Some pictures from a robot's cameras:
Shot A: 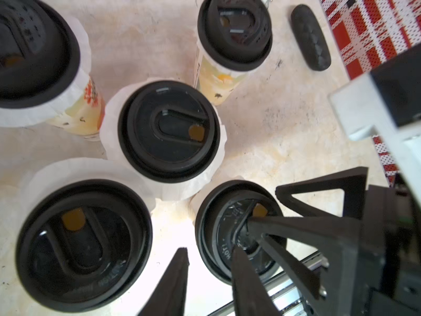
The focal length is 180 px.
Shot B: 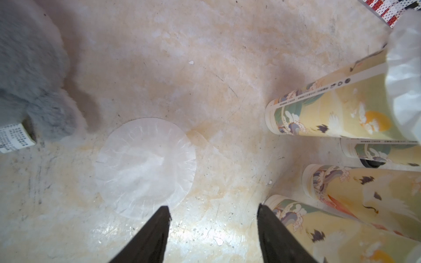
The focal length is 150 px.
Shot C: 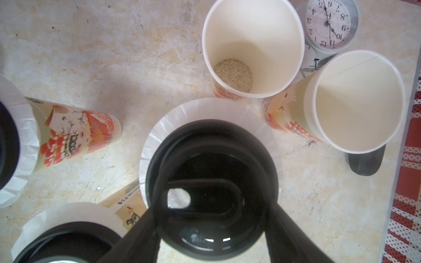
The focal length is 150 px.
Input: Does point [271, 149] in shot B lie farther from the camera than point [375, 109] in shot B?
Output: Yes
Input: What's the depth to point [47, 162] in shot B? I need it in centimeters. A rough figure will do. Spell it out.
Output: Sixteen centimetres
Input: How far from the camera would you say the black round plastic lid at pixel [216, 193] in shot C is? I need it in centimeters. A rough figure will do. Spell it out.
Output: Nine centimetres
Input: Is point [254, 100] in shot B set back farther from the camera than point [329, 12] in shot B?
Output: No
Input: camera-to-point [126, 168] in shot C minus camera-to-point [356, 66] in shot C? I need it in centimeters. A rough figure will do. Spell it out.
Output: Fifteen centimetres
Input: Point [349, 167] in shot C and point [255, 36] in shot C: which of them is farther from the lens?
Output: Point [349, 167] in shot C
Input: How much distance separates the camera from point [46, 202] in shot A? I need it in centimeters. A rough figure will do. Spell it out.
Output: Twelve centimetres
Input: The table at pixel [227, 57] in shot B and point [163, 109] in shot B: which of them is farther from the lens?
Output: The table at pixel [227, 57] in shot B
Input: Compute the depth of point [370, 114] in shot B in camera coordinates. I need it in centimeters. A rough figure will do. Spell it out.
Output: Twelve centimetres
